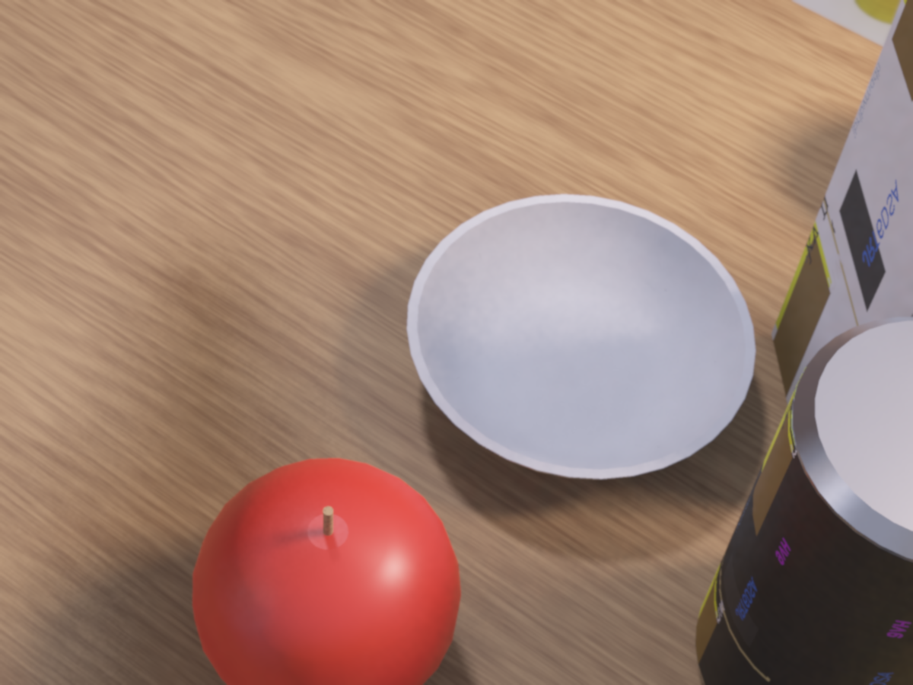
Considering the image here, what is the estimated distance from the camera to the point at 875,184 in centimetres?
42.3

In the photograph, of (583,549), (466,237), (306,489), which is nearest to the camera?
(306,489)

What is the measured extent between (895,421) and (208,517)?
0.20 meters

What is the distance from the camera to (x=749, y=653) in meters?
0.41

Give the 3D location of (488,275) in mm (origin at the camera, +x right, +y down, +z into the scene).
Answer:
(10, -21, 511)

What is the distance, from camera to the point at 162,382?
492 millimetres

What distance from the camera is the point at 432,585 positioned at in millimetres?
400

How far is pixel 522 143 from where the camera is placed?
56.0 centimetres

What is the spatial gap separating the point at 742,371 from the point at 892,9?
1197mm

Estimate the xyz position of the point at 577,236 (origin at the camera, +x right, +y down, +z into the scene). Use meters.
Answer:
(0.039, -0.034, 0.518)

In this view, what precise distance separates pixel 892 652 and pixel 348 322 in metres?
0.21

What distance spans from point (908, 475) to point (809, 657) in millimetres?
63

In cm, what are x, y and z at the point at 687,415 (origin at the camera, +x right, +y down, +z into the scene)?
(6.9, 2.2, 48.6)

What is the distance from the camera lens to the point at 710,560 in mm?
470

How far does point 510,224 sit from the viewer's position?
1.679 feet

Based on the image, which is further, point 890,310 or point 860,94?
point 860,94

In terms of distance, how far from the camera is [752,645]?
404mm

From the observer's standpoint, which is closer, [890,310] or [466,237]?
[890,310]

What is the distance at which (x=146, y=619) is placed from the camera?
0.45m

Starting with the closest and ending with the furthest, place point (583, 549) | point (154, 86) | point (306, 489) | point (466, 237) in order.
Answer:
point (306, 489), point (583, 549), point (466, 237), point (154, 86)

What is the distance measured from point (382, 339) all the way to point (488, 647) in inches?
4.28

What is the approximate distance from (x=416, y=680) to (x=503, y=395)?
115 mm

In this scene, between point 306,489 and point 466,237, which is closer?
point 306,489
